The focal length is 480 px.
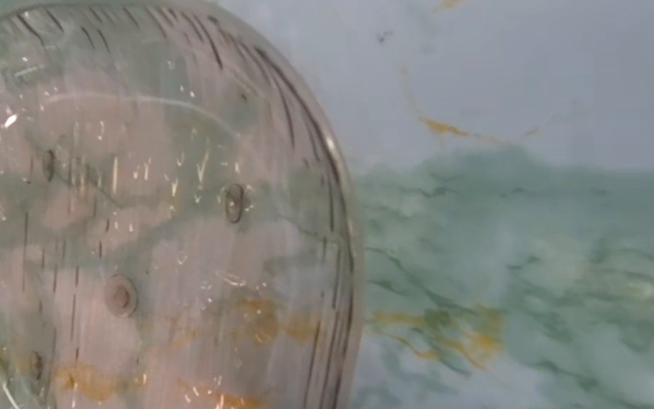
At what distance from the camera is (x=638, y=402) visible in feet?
0.326

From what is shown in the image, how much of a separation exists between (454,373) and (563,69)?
0.195 ft

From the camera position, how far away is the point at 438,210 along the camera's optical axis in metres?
0.108

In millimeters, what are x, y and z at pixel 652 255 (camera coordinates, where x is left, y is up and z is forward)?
(-57, -10, 99)

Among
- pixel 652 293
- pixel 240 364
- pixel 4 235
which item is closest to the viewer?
pixel 652 293

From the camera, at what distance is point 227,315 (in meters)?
0.120

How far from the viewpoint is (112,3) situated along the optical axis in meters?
0.129

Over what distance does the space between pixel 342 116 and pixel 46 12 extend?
0.097 meters

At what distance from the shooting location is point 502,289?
0.345 feet

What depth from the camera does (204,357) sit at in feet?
0.401

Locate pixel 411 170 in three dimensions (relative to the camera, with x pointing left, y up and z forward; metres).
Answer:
(-0.017, 0.006, 0.109)

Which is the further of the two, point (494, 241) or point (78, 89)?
point (78, 89)

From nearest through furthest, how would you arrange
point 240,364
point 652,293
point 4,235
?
point 652,293
point 240,364
point 4,235

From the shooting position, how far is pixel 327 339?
0.114 m

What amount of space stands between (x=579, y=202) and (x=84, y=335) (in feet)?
0.427

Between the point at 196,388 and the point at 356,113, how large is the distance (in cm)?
7.9

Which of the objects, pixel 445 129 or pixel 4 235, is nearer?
pixel 445 129

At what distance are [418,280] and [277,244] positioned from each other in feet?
0.108

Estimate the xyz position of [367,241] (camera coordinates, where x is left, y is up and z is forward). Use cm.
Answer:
(-0.8, -0.8, 11.2)

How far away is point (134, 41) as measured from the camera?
127 mm

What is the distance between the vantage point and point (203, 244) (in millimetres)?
122

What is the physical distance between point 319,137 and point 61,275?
0.091 m
